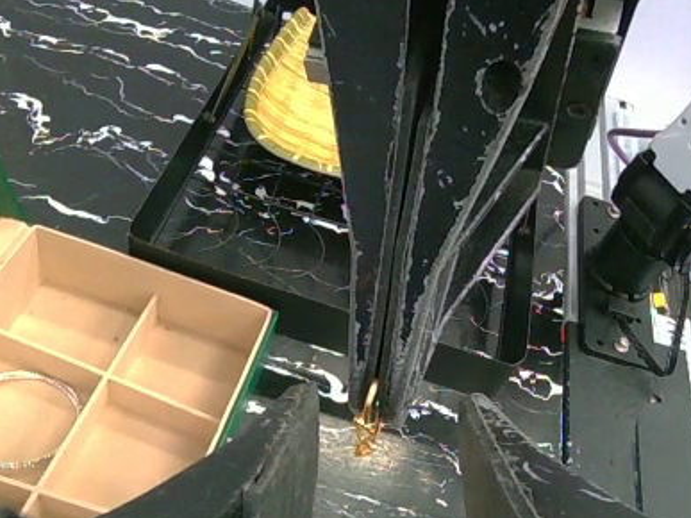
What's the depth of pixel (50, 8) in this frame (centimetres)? 71.4 centimetres.
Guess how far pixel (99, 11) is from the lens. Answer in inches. 28.7 inches.
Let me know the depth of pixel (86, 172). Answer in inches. 23.2 inches.
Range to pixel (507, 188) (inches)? 6.9 inches.
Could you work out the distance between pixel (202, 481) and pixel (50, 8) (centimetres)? 72.6 centimetres.
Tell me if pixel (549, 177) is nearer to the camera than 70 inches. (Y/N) Y.
